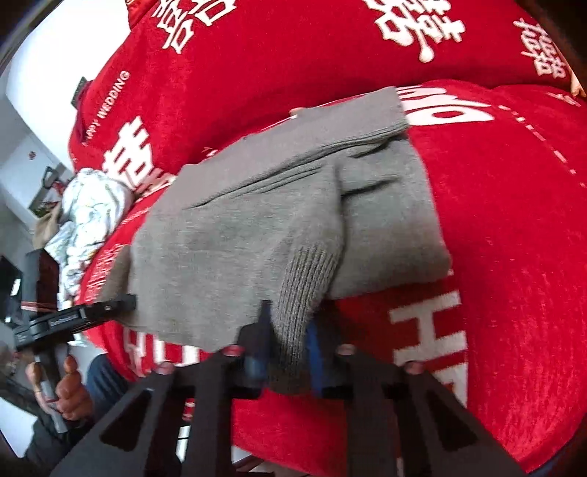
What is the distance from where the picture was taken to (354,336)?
11.2 cm

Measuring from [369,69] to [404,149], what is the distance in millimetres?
294

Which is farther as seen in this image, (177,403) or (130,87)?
(130,87)

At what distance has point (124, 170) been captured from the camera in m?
0.619

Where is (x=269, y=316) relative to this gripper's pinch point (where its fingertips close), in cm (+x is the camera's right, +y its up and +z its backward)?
(-1.0, 0.4, 2.2)

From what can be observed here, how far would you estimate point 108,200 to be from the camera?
0.588 metres

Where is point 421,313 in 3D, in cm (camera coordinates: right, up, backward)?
(7.0, -3.3, -10.0)

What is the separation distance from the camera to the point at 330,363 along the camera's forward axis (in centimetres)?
7.3

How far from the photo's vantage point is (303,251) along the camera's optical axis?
0.391 ft

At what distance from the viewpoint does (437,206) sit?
123mm

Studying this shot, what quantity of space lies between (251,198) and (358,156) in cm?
10.0

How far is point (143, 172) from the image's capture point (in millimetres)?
596

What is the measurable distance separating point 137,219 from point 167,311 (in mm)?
511

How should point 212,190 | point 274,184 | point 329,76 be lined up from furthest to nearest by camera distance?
point 329,76, point 212,190, point 274,184

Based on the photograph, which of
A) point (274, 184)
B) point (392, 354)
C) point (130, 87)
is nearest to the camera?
point (392, 354)

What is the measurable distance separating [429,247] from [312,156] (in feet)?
0.401

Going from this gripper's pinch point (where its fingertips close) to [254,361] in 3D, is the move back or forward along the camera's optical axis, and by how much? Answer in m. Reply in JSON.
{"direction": "back", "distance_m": 0.055}

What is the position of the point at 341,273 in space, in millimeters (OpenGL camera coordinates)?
(30, -13, -123)

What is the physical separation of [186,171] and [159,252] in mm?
257

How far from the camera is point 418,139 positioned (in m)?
0.169

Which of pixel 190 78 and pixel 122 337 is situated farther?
pixel 190 78

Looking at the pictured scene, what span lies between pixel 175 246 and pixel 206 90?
39.3 cm

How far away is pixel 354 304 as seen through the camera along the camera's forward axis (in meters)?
0.121

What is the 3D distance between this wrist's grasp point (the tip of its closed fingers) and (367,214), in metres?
0.077

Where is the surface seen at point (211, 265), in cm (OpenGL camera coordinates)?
(-6.1, -1.2, -17.4)

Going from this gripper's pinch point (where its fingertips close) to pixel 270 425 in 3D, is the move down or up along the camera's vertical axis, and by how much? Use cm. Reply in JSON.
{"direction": "down", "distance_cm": 7.5}
